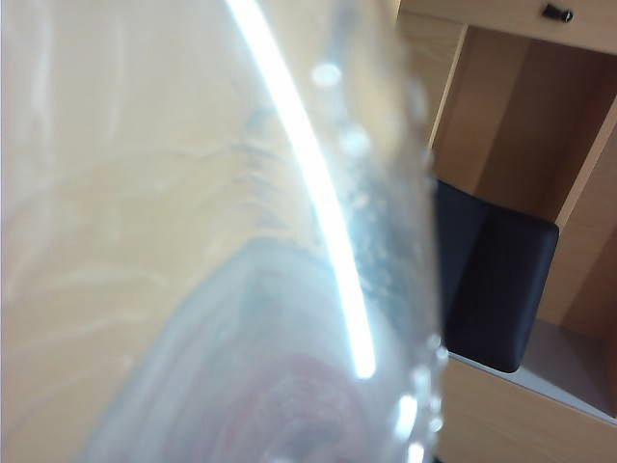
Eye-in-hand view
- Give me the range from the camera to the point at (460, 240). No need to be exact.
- 104cm.
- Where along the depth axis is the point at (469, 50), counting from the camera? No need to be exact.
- 137cm.
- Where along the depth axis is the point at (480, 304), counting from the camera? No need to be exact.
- 104cm.
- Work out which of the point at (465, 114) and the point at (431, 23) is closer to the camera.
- The point at (431, 23).
